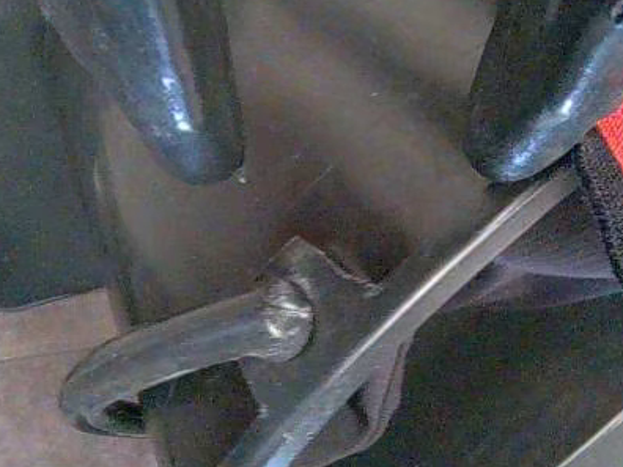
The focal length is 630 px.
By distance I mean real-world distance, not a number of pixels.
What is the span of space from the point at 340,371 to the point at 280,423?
0.038 ft

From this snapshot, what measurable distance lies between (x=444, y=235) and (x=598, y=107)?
1.21 inches

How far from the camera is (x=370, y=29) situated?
0.143 meters

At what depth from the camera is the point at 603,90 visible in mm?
72

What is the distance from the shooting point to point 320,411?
0.295ft

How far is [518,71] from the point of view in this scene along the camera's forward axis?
79mm

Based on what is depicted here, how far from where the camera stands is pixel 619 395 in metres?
0.286

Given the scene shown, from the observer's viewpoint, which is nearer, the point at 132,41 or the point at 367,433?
the point at 132,41

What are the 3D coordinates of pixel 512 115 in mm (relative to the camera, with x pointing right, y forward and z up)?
(27, 84, 16)

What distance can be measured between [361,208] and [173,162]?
0.040m

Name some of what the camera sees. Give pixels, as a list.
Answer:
- hanger (290, 348)

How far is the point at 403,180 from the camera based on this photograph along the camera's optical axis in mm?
111

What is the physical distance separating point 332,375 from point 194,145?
0.122 ft

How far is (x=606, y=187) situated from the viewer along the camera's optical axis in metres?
0.095

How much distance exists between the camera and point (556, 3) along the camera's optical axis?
0.067 metres

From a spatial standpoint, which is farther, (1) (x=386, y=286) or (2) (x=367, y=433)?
(2) (x=367, y=433)

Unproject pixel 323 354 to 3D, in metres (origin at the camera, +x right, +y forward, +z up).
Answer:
(0.002, 0.090, -0.017)
